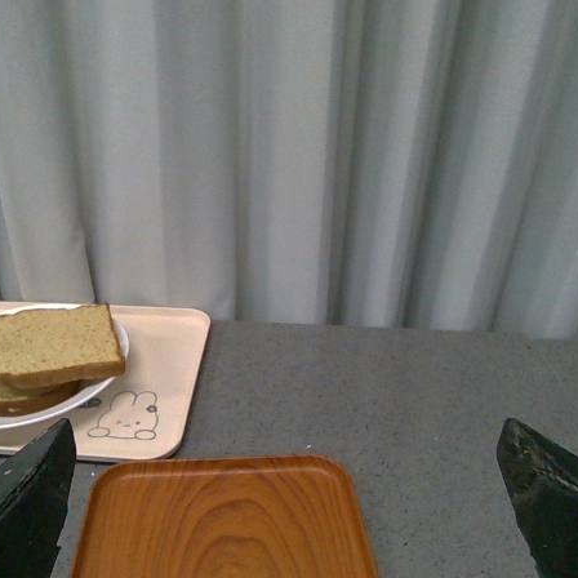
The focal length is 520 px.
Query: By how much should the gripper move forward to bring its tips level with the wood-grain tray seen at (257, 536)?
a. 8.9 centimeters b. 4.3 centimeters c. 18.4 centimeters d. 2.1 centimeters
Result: c. 18.4 centimeters
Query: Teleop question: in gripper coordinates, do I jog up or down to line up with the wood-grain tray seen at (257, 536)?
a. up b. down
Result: b. down
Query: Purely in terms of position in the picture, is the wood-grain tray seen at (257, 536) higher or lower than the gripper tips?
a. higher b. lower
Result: b. lower
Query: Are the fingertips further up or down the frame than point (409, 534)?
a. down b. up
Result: b. up
